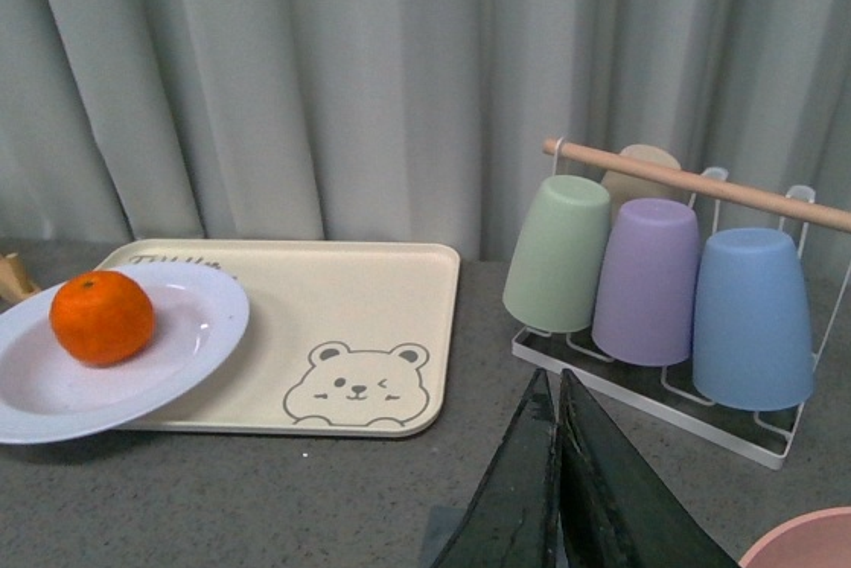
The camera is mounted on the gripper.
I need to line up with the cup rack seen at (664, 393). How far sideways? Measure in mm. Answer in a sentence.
Compared with the fingertips, the cup rack seen at (664, 393) sits off to the side by 130 millimeters right.
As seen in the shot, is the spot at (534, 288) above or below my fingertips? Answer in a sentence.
In the shot, the spot at (534, 288) is above the fingertips.
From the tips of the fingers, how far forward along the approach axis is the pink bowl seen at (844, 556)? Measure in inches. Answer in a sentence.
The approach depth from the fingertips to the pink bowl seen at (844, 556) is about 3.7 inches.
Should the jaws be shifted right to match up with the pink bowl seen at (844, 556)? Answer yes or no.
Yes.
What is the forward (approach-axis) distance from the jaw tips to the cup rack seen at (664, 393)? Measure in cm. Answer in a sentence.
The cup rack seen at (664, 393) lies ahead of the gripper tips, along the gripper axis, by 27.9 centimeters.
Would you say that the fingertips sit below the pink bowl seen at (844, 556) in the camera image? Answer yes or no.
No.
